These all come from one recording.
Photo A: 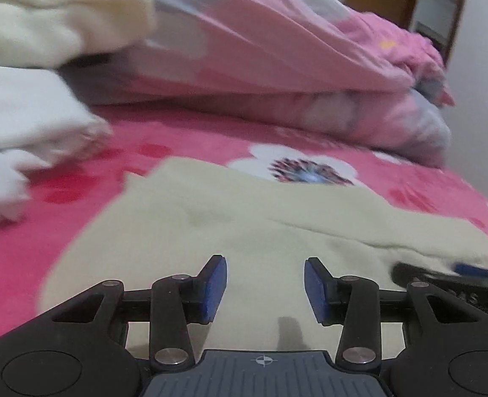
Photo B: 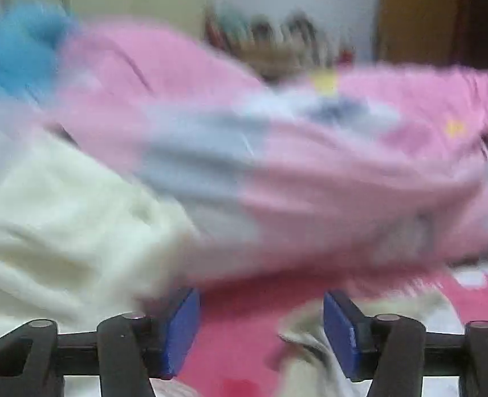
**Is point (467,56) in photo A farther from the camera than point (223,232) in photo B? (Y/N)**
Y

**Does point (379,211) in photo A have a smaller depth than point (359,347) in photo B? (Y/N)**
N

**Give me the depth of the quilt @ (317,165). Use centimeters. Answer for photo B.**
58.0 centimeters

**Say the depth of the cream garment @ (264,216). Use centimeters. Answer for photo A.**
25.2 centimeters

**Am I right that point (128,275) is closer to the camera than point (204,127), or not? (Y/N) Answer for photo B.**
Y

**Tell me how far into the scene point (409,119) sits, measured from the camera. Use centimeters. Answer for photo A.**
71.7 centimeters

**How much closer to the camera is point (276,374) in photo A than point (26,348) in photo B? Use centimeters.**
2.6 centimeters

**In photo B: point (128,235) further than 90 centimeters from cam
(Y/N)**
N

